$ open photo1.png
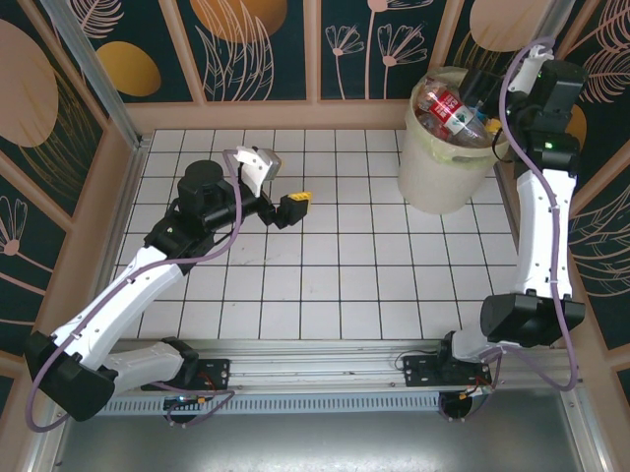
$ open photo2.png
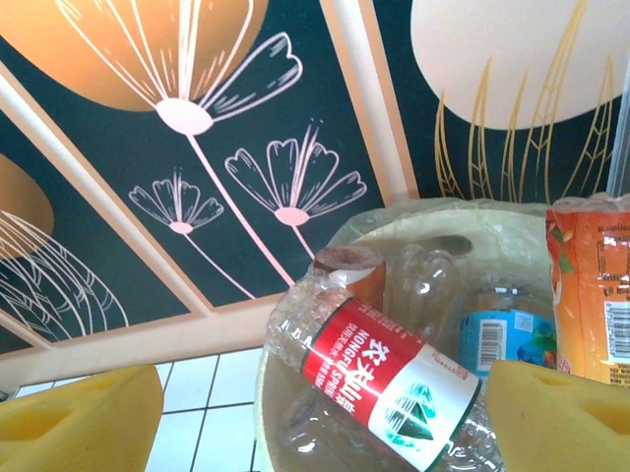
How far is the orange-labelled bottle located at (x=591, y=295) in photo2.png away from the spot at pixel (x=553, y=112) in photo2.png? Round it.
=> roughly 11 inches
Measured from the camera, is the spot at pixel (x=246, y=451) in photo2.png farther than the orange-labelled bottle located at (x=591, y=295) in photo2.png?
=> yes
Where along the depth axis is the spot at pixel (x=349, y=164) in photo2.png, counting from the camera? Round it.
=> roughly 17 inches
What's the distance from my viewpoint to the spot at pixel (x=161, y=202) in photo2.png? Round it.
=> roughly 19 inches
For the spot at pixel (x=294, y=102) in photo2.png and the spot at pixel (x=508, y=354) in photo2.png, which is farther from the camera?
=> the spot at pixel (x=294, y=102) in photo2.png
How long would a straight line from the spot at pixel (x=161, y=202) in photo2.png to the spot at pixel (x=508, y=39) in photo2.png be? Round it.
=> roughly 16 inches
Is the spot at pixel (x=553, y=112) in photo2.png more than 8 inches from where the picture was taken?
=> yes
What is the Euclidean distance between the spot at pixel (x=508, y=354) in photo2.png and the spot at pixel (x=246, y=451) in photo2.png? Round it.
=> roughly 18 inches
